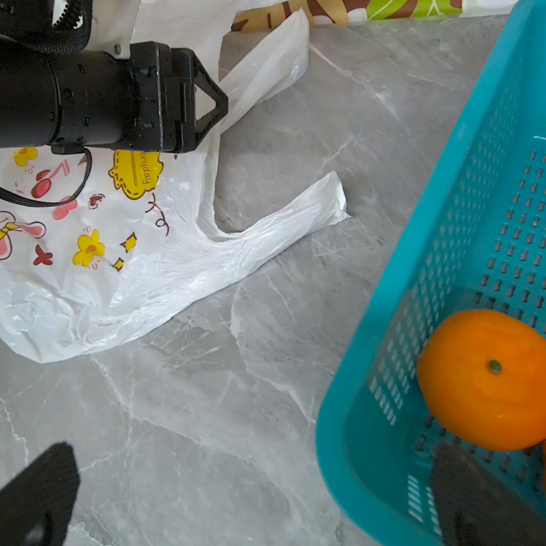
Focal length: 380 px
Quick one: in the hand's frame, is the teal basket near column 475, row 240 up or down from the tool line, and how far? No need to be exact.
Down: 0.04 metres.

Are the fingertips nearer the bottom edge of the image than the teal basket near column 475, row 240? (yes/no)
Yes.

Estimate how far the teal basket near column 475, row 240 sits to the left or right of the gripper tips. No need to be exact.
Right: 0.17 metres.

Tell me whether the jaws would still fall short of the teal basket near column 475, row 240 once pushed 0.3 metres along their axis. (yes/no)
No.

